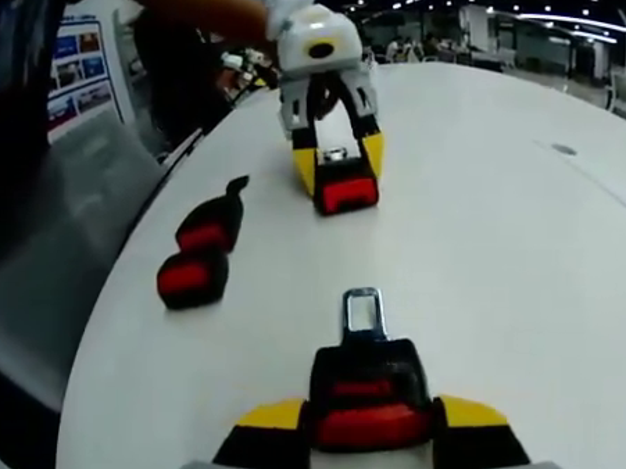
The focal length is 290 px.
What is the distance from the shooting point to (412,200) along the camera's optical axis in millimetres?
247

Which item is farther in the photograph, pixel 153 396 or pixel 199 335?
pixel 199 335

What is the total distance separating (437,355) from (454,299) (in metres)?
0.041

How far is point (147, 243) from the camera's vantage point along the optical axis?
0.307 m

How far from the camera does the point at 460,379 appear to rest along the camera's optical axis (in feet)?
0.378

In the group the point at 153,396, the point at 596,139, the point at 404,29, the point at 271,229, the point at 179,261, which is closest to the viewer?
the point at 153,396

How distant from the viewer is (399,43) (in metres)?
4.826

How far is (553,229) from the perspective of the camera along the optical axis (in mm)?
179

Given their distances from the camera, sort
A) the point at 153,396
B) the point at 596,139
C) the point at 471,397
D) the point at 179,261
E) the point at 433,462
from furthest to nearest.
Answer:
the point at 596,139 → the point at 179,261 → the point at 153,396 → the point at 471,397 → the point at 433,462

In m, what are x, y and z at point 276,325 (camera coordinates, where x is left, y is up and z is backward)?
(0.023, -0.054, -0.171)

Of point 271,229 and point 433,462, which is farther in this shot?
point 271,229

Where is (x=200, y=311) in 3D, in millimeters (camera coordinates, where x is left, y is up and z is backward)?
(83, -52, -196)

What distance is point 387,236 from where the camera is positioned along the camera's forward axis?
215 millimetres

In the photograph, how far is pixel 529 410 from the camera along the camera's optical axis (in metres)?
0.089

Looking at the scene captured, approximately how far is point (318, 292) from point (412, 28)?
663.9 centimetres

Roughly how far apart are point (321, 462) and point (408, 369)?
0.059 metres

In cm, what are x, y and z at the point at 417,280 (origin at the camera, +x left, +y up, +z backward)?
(-6.5, -2.9, -17.3)

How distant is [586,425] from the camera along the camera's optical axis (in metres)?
0.068

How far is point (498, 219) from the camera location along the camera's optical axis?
0.664 feet

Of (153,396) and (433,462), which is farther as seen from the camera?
(153,396)

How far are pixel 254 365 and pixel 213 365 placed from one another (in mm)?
29

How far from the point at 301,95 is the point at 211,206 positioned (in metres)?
0.140

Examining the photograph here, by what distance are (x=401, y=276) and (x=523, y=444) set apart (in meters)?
0.124
